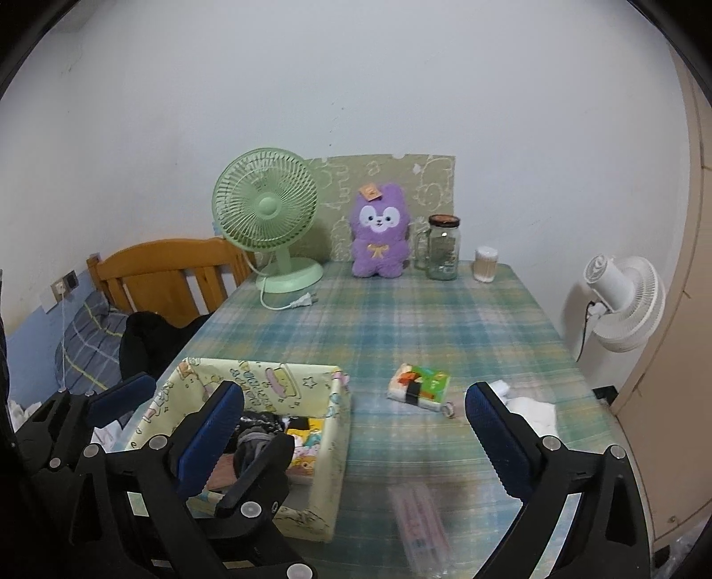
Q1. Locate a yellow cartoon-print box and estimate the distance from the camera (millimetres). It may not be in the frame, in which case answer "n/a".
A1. column 338, row 428, 217 mm

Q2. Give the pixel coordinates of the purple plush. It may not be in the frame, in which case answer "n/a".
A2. column 378, row 232

